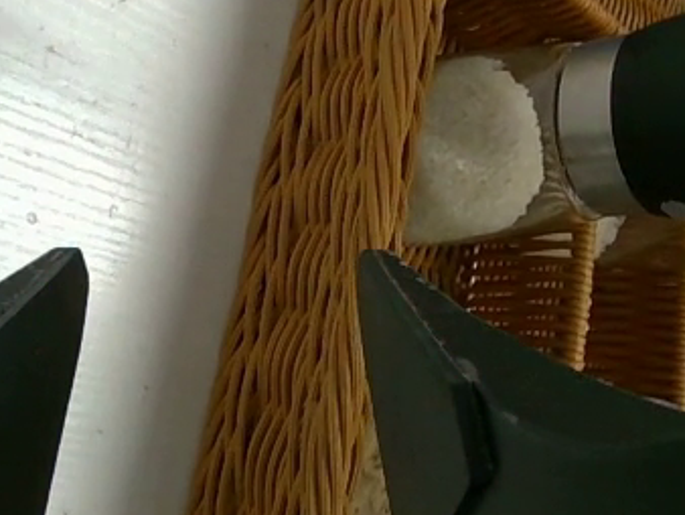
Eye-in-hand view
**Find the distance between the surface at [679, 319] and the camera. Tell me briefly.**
Maybe 13.2 inches.

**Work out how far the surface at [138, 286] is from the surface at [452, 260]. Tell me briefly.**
Roughly 5.3 inches in a straight line.

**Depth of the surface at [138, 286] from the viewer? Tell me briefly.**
It's about 8.7 inches away.

